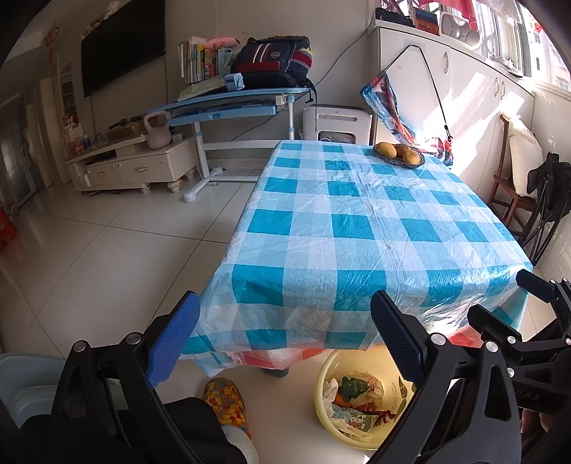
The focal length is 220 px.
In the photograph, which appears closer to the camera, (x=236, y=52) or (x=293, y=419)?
(x=293, y=419)

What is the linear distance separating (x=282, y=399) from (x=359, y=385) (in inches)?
7.84

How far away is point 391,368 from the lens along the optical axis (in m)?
0.38

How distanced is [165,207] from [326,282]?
49.19 inches

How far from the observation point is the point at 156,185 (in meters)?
1.43

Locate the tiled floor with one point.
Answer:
[89, 257]

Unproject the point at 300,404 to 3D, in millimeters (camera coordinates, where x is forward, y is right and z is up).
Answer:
(424, 41, -433)

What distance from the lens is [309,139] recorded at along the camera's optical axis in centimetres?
108.0

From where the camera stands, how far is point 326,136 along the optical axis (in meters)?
1.08

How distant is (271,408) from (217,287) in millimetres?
426

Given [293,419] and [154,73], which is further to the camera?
[154,73]

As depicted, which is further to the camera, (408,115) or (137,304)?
(408,115)

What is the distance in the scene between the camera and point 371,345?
278 mm

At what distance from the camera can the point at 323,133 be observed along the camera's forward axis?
106.9 cm

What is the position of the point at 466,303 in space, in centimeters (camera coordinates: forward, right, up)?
(20.6, 24.3, -9.5)

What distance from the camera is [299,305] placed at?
23.1 cm

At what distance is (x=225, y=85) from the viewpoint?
82.5 centimetres

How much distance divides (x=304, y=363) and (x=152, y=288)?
62.7 centimetres
